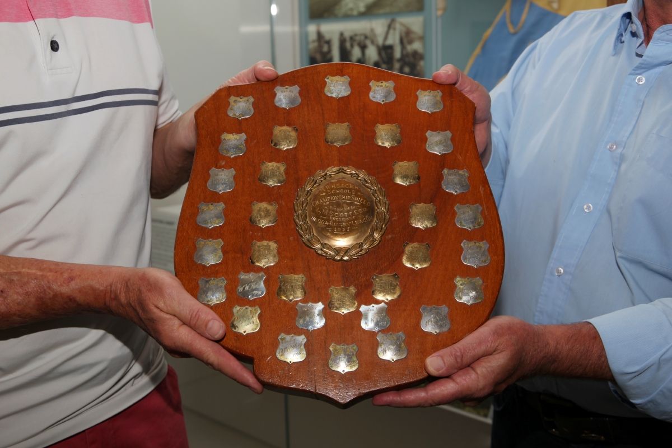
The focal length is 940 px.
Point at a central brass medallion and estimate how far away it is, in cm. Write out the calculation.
Position in the image: (341, 213)
Endpoints: (294, 216), (388, 209)
Size in the image = sqrt((388 - 294)^2 + (216 - 209)^2) = 94 px
Actual size ≈ 10.8 cm
Depth = focal length * actual size / size in the image = 940 * 10.8 / 94 = 108.0 cm
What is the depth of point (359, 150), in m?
1.097
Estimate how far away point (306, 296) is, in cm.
104.9
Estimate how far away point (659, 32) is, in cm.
114.7
